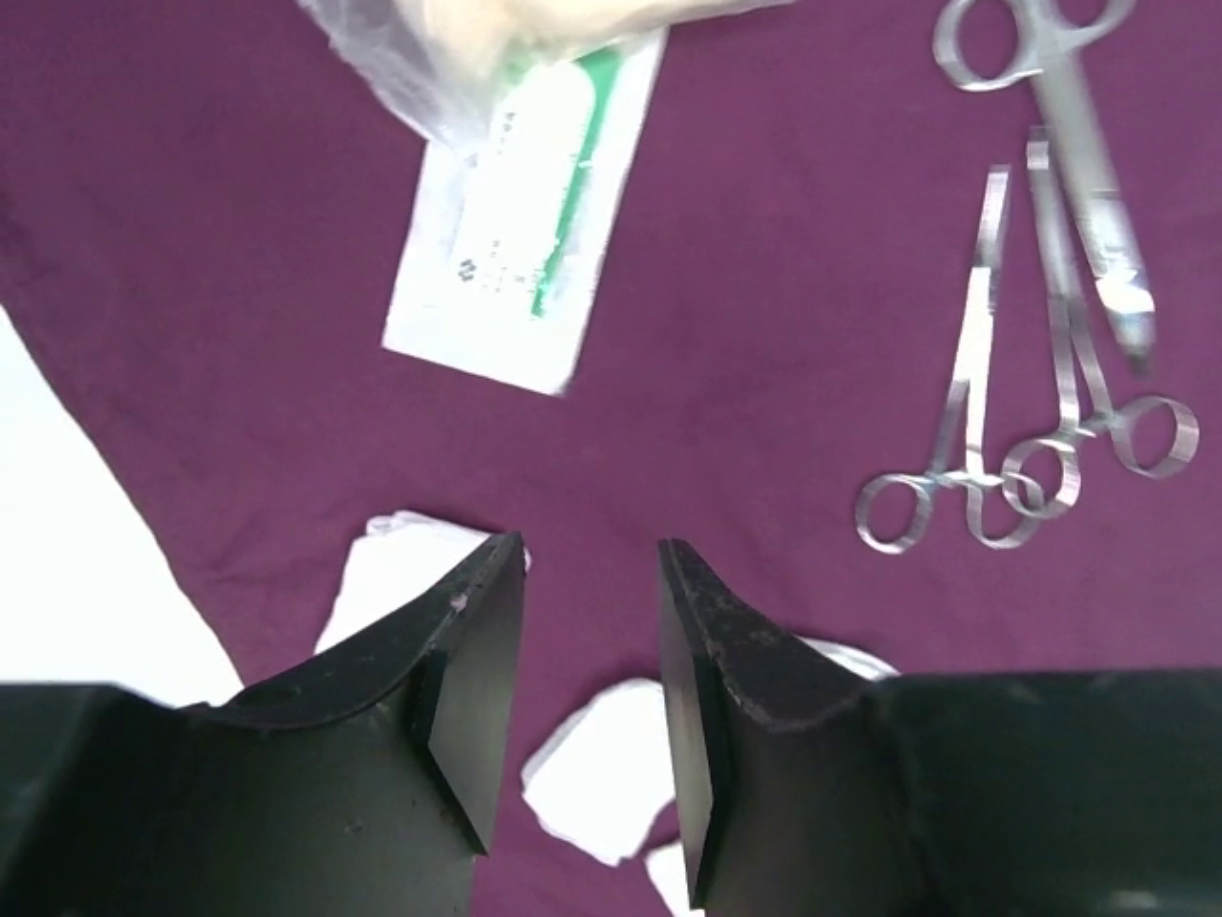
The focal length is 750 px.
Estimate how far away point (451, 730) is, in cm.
9.6
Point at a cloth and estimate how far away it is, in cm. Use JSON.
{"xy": [205, 182], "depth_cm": 22.1}
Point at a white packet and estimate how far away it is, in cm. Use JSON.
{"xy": [510, 220], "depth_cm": 22.3}
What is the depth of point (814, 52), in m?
0.21
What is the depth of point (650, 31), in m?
0.21
